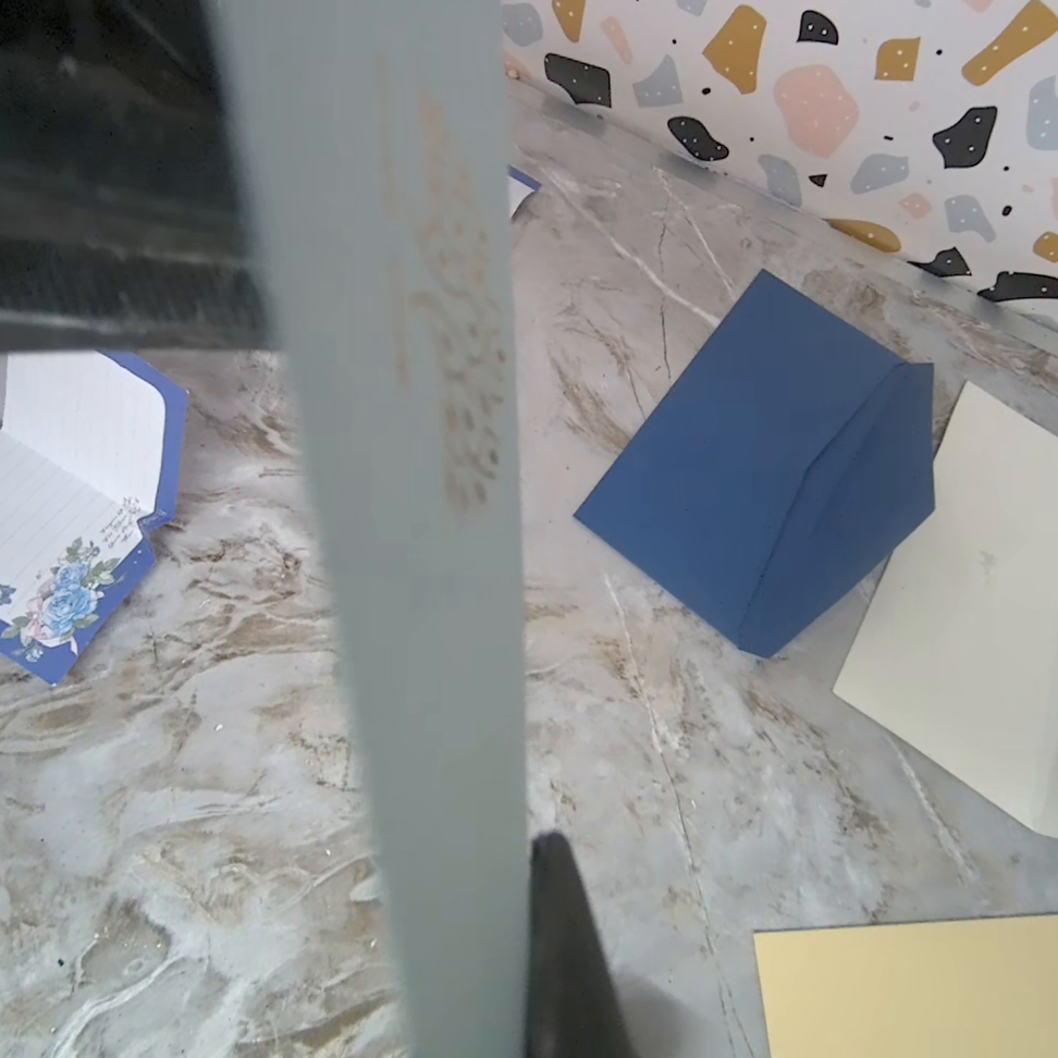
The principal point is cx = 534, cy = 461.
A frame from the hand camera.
<question>From the gripper camera's point of view, where exactly is the envelope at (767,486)? Please answer with x, y, z in mm using the axes x right, y down, z forward.</question>
<answer>[138, 16, 427]</answer>
